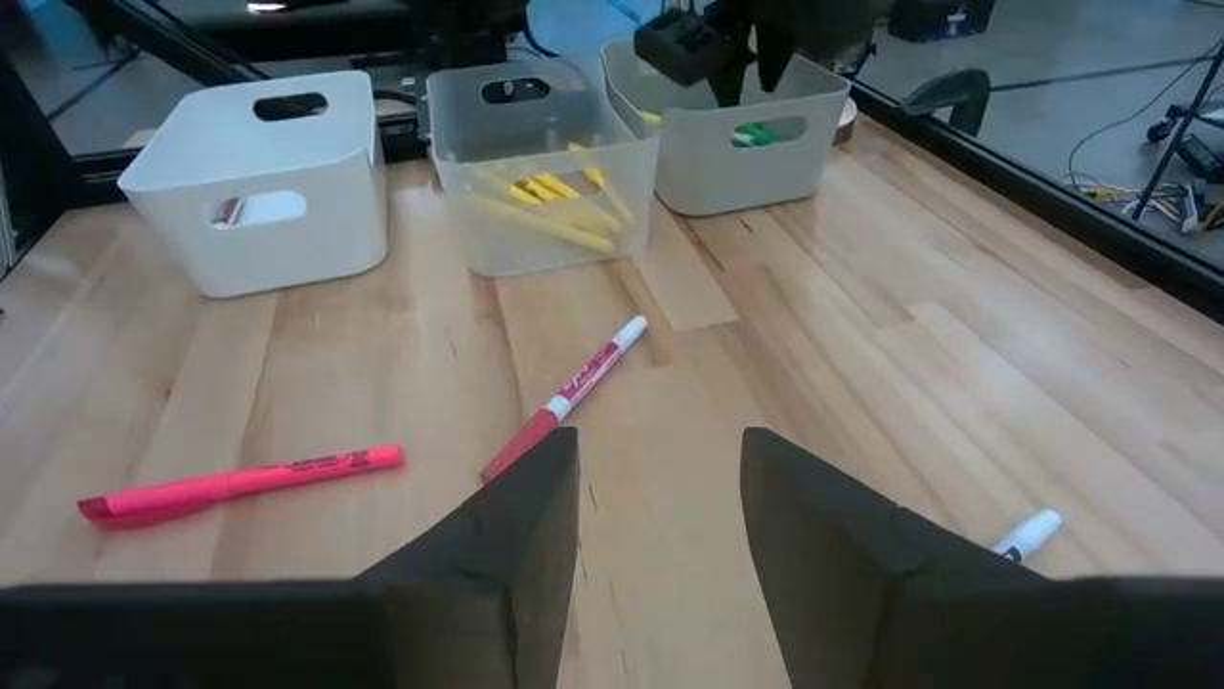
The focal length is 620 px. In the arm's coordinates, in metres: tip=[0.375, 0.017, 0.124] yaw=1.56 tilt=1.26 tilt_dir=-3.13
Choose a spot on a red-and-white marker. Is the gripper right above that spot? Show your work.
Red-and-white marker: at (605, 360)
Going straight down, the gripper lands: below the image
Gap right in the image ≈ -0.019 m
Gap up in the image ≈ 0.179 m
Image right, in the arm's axes = (cos(yaw), sin(yaw)) = (cos(1.56), sin(1.56)) = (0.011, 1.000)
Image up, in the arm's axes = (-sin(yaw), cos(yaw)) = (-1.000, 0.011)
Move = gap right × image right + gap up × image up = -0.019 × (0.011, 1.000) + 0.179 × (-1.000, 0.011) = (-0.179, -0.017) m
New position = tip + move = (0.375, 0.017) + (-0.179, -0.017) = (0.196, 0.000) m
Length of the move = √((-0.179)² + (-0.017)²) = 0.180 m
Lined up (within 0.02 m)? 0.180 ≥ 0.02, so no
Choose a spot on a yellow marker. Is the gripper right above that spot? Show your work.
Yellow marker: at (521, 217)
Going straight down, the gripper lands: below the image
Gap right in the image ≈ -0.069 m
Gap up in the image ≈ 0.276 m
Image right, in the arm's axes = (cos(yaw), sin(yaw)) = (cos(1.56), sin(1.56)) = (0.011, 1.000)
Image up, in the arm's axes = (-sin(yaw), cos(yaw)) = (-1.000, 0.011)
Move = gap right × image right + gap up × image up = -0.069 × (0.011, 1.000) + 0.276 × (-1.000, 0.011) = (-0.277, -0.066) m
New position = tip + move = (0.375, 0.017) + (-0.277, -0.066) = (0.098, -0.049) m
Length of the move = √((-0.277)² + (-0.066)²) = 0.285 m
Lined up (within 0.02 m)? 0.285 ≥ 0.02, so no
